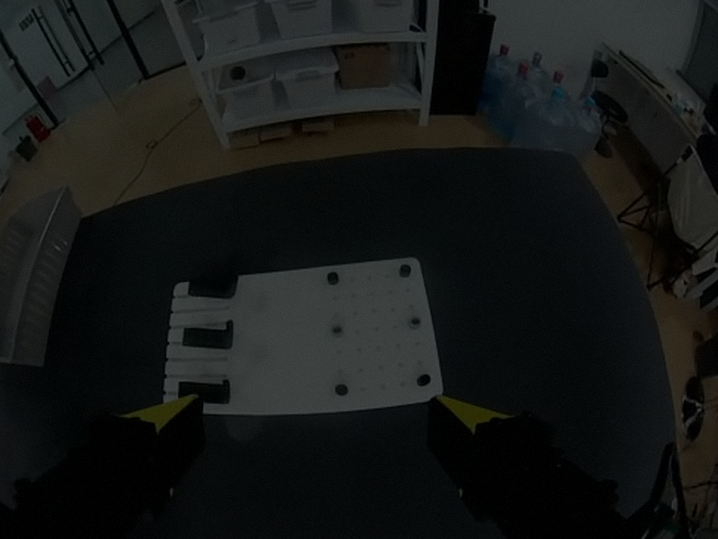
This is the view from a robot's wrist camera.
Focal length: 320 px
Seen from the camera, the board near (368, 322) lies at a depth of 0.321 m.
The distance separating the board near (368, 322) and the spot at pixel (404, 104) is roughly 1.574 m.
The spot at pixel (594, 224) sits 0.395 m from the camera.
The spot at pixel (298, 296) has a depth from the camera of 0.336 m.
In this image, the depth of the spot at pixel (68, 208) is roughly 0.383 m.
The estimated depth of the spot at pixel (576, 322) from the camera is 0.321 m.
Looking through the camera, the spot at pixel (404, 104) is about 1.544 m away.
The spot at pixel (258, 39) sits 1.111 m from the camera.
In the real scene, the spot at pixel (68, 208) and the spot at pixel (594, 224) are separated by 0.903 m, point to point.
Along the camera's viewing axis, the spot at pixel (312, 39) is 1.127 m out.
